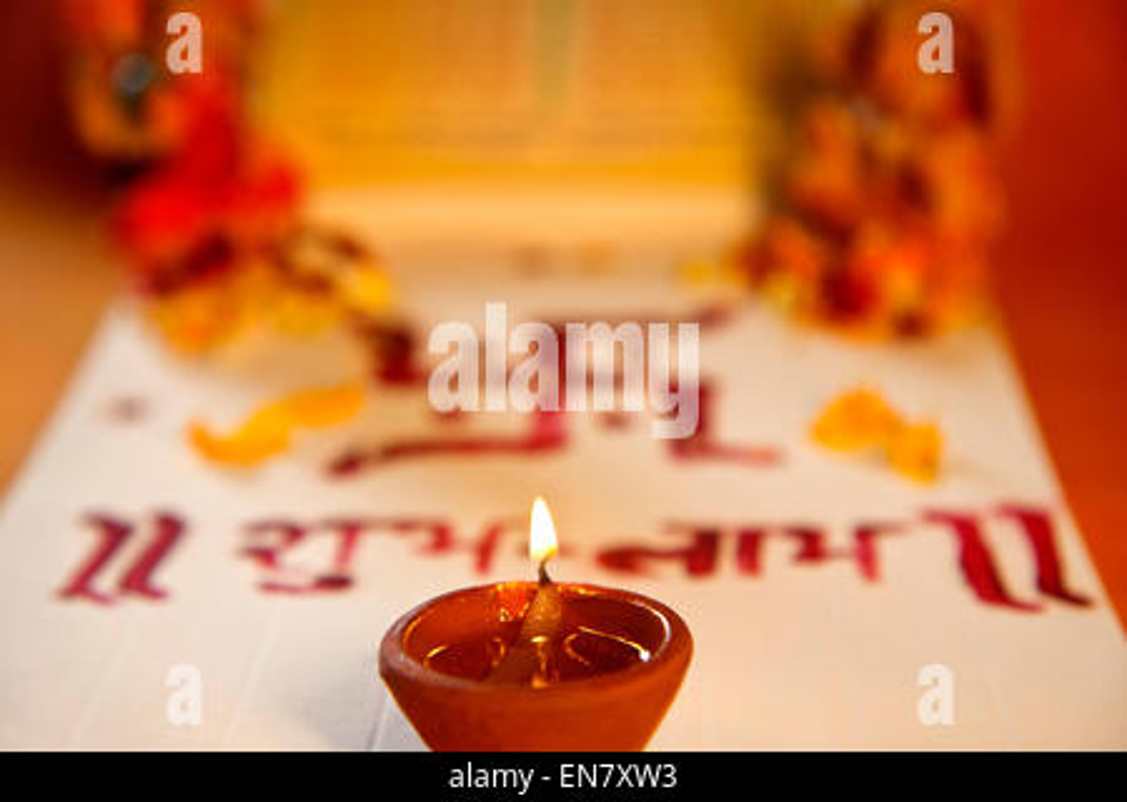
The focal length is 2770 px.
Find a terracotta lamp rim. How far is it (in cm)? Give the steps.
Location: (552, 690)
Edge pixels: (379, 657), (689, 640)
Span in the image = sqrt((689 - 379)**2 + (657 - 640)**2) = 310 px
Real span ~ 6.3 cm
Distance = focal length * real span / span in the image = 2770 * 6.3 / 310 = 56.3 cm
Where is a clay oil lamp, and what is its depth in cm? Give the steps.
Location: (537, 662)
Edge pixels: (381, 667), (689, 657)
Span in the image = sqrt((689 - 381)**2 + (667 - 657)**2) = 308 px
Real span ~ 6.3 cm
Distance = focal length * real span / span in the image = 2770 * 6.3 / 308 = 56.7 cm
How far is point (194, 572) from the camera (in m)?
0.704
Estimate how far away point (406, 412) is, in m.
0.836
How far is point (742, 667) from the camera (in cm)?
63.9
